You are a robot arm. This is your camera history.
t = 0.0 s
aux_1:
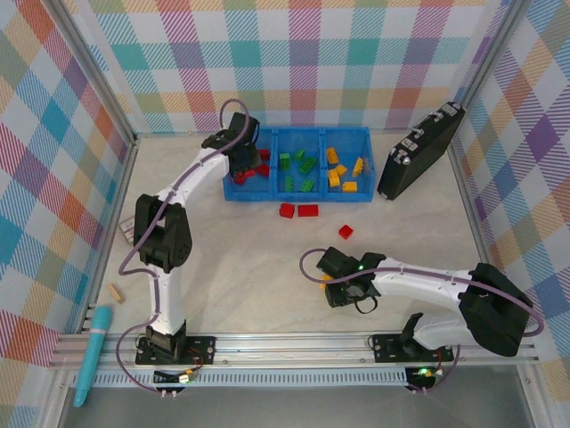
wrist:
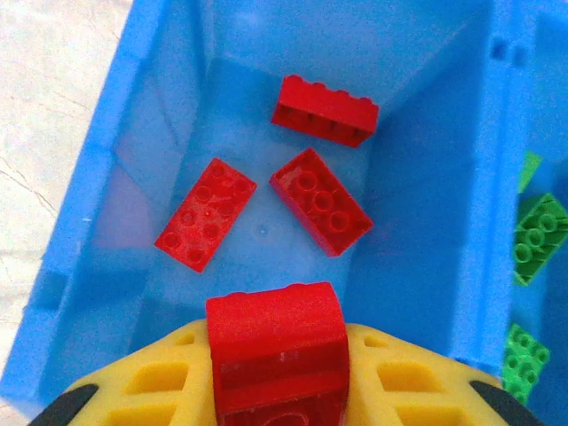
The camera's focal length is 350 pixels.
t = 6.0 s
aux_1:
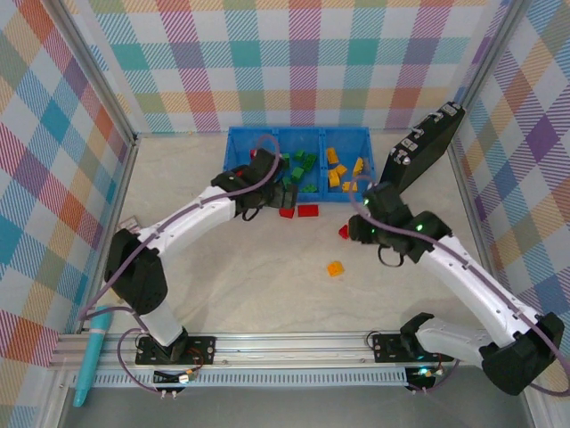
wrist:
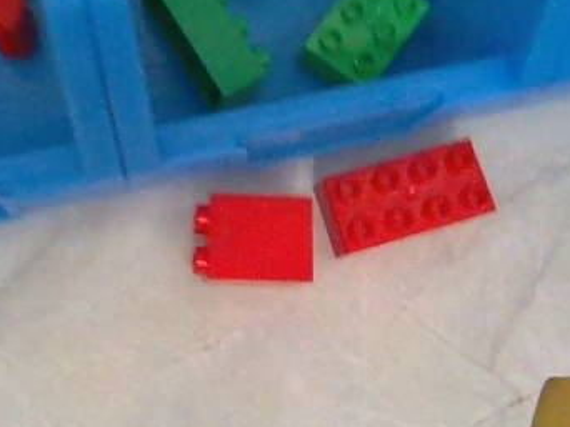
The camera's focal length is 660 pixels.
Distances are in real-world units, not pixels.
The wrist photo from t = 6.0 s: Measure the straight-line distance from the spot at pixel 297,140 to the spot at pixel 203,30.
0.057 meters.

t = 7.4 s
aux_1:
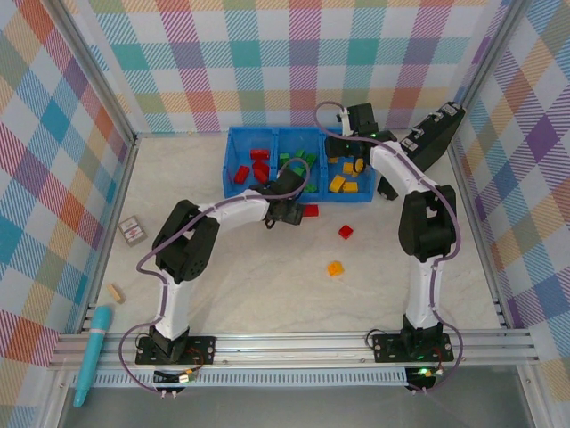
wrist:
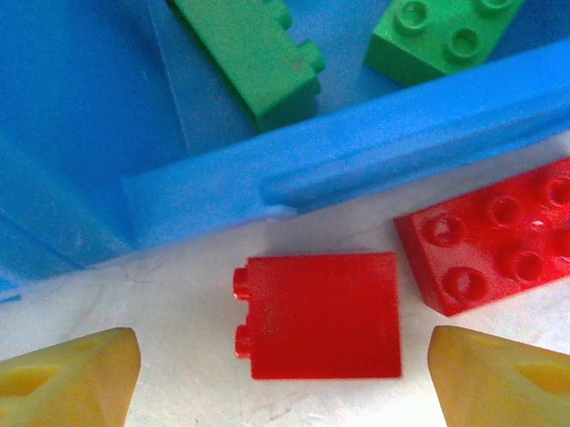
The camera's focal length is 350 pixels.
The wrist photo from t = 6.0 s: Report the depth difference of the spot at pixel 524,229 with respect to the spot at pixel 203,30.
0.049 meters.

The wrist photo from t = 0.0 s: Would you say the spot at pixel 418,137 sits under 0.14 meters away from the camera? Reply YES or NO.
NO.

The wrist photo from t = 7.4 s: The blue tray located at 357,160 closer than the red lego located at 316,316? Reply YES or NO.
YES.

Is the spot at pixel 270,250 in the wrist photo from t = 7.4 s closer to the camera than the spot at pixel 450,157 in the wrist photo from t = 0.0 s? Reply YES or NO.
YES.

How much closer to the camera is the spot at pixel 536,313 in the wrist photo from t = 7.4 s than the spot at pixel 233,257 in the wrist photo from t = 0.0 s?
0.110 meters.

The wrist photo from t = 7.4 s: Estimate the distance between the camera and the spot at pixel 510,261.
0.097 meters.

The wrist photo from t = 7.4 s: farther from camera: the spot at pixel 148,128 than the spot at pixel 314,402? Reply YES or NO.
NO.

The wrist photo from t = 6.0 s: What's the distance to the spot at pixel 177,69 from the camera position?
0.274 meters.

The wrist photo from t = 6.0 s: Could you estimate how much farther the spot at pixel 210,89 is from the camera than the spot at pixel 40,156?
0.050 meters.

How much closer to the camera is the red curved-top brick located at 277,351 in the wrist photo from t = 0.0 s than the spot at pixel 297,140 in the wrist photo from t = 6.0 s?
0.162 meters.

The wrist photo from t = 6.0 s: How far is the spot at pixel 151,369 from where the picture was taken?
0.257 meters.

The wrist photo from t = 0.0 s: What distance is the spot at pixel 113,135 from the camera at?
0.117 meters.

